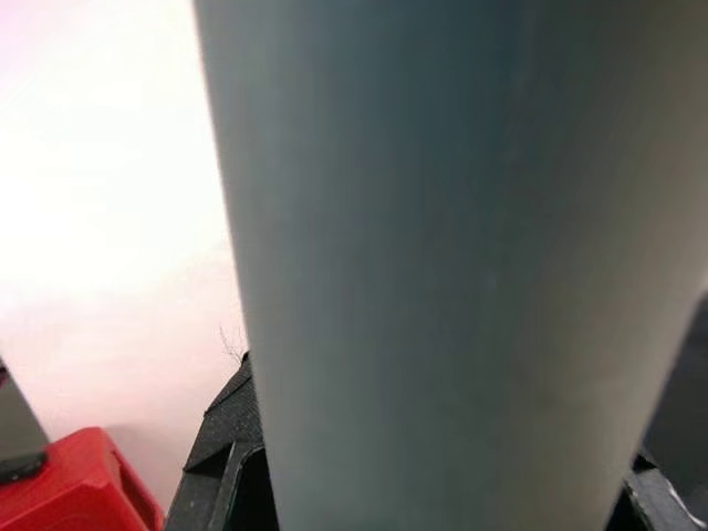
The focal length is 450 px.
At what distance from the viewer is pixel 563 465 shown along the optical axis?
5.4 cm

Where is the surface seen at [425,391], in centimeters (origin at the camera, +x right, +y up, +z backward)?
(0.7, -1.4, -4.8)

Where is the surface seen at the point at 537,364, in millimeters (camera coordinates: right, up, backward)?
(18, -10, -45)

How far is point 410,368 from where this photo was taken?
0.047 meters

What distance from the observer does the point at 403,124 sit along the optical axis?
3.7 cm

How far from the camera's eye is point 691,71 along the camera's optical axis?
3.6 centimetres

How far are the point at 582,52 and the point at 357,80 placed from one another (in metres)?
0.017

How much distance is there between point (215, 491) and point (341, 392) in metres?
0.026

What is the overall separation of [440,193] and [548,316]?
16 millimetres

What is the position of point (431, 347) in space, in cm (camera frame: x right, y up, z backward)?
(0.8, -0.9, -4.5)

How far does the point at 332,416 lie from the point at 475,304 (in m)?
0.023

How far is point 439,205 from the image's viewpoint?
39mm

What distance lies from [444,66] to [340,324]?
0.087 ft

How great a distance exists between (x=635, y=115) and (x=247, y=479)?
6.2 centimetres

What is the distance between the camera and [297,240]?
45 millimetres

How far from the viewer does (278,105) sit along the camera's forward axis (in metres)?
0.040

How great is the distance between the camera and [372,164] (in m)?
0.039

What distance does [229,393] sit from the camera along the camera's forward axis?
0.076 m
